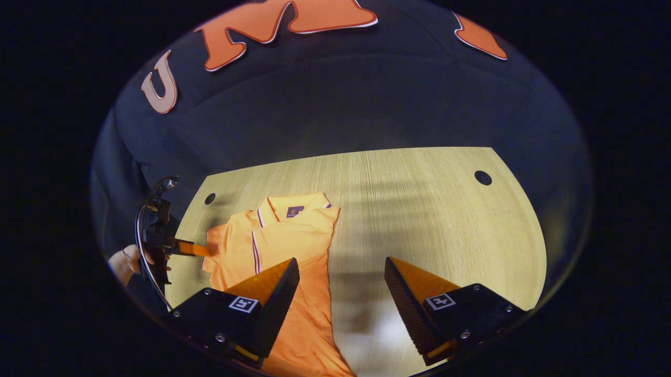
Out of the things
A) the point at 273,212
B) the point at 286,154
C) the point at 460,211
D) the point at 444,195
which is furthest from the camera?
the point at 286,154

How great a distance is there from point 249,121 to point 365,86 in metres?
0.304

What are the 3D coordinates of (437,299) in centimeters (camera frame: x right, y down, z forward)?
(5.4, 6.7, 5.9)

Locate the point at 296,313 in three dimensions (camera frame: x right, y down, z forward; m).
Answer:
(-0.068, 0.245, 0.211)

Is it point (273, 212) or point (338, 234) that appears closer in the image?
point (338, 234)

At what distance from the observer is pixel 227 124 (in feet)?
1.234

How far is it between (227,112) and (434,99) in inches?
20.16

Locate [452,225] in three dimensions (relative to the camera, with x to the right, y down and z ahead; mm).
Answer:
(234, 82, 273)

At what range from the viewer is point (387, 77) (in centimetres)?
26.2

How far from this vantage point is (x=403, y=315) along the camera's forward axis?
7.6cm

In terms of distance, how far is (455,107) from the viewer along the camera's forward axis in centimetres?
29.0

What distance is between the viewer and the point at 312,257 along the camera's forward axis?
290 mm

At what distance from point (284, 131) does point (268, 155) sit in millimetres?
132

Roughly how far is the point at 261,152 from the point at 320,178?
0.733 ft

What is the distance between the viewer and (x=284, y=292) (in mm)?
96

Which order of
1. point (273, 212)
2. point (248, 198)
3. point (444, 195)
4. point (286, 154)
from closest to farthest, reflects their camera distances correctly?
point (444, 195)
point (273, 212)
point (248, 198)
point (286, 154)

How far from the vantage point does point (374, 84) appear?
282 millimetres

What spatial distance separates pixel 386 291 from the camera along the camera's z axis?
0.223m

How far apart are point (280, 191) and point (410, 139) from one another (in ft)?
1.286

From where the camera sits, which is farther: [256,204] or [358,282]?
[256,204]

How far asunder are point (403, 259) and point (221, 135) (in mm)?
594

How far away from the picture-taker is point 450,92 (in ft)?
0.838
